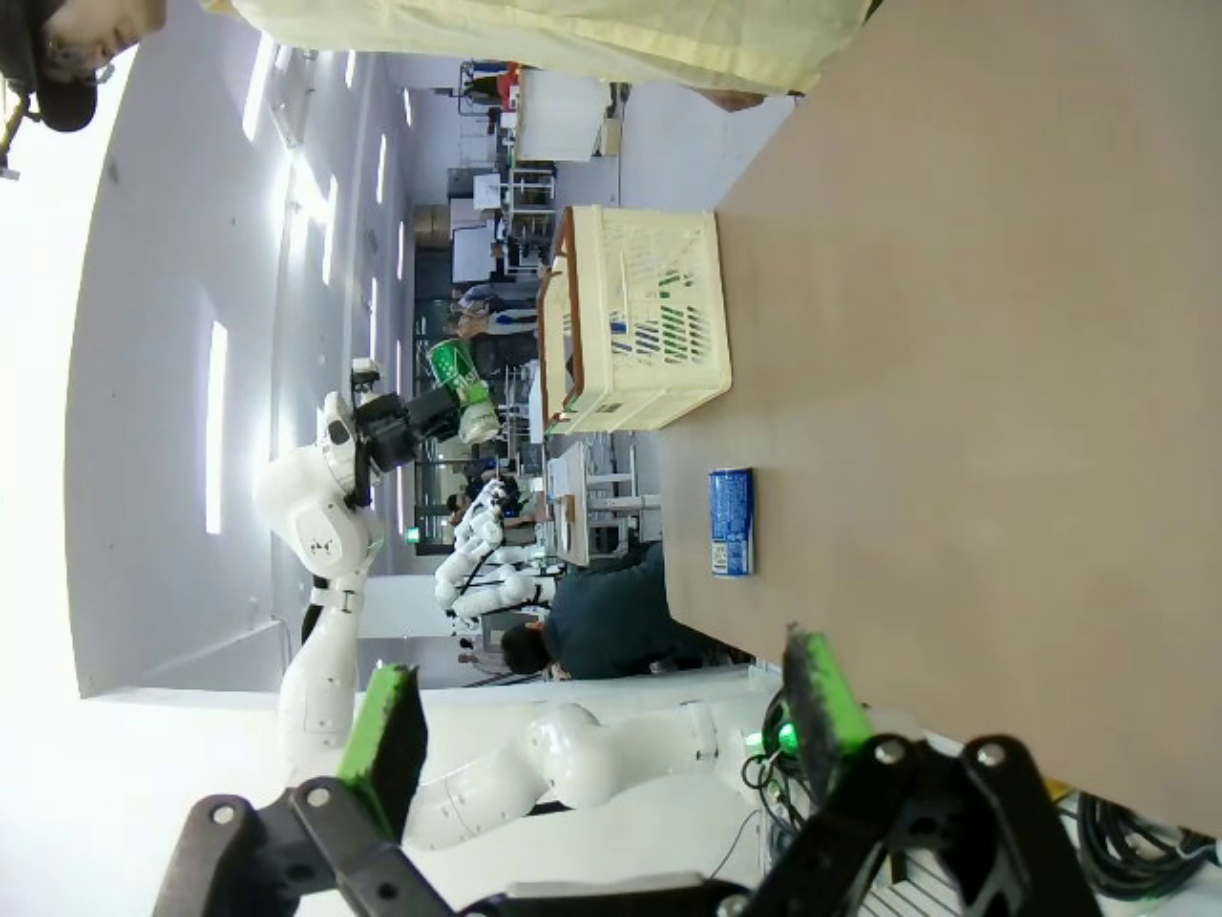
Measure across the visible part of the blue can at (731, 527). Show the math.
Actual span ≈ 13.5 cm
Edges: (731, 469), (731, 577)
Span in pixels = 577 − 469 = 108 px
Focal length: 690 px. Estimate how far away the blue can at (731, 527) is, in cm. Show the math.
Distance = focal length × actual span ÷ span in pixels = 690 × 13.5 ÷ 108 = 86.2 cm
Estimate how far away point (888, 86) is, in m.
0.479
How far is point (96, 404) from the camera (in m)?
1.972
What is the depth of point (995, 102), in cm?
36.5
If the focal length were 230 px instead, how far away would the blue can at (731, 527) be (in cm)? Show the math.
Distance = focal length × actual span ÷ span in pixels = 230 × 13.5 ÷ 108 = 28.8 cm
